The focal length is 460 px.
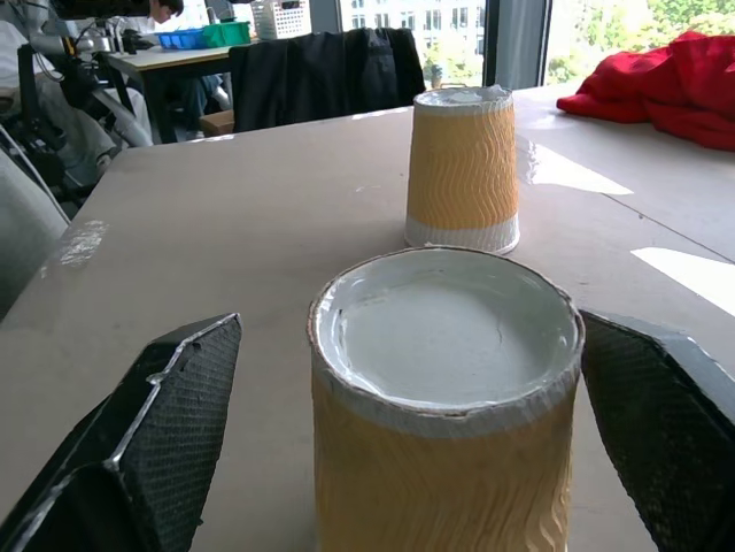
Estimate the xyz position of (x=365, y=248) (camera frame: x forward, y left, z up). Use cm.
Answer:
(28.8, -0.3, 1.7)

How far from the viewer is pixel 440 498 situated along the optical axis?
0.08m

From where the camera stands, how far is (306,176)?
1.366ft

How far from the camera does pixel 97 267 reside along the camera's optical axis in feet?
1.00

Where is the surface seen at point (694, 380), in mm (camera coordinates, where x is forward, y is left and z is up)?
(63, -47, -15)

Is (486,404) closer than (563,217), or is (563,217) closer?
(486,404)

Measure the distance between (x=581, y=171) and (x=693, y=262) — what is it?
6.11 inches

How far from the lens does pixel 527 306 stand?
9.0 cm

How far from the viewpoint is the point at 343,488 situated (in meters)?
0.09

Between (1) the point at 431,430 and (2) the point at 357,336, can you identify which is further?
(2) the point at 357,336

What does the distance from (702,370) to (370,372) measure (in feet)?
0.17

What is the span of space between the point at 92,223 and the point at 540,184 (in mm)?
368

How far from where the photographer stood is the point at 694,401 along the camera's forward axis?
0.203 feet

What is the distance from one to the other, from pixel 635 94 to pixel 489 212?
0.36 m

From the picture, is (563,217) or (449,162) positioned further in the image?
(563,217)

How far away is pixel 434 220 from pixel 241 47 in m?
0.82

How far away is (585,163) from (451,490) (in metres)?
0.40

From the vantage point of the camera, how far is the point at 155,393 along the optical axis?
0.07 metres

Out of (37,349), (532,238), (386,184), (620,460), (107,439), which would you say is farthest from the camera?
(386,184)

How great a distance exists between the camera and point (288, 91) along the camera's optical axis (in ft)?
3.07

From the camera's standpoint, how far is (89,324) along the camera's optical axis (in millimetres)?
243

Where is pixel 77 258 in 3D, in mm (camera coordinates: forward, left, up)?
(320, 201, 13)

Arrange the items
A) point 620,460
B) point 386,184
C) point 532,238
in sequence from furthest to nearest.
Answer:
point 386,184 → point 532,238 → point 620,460
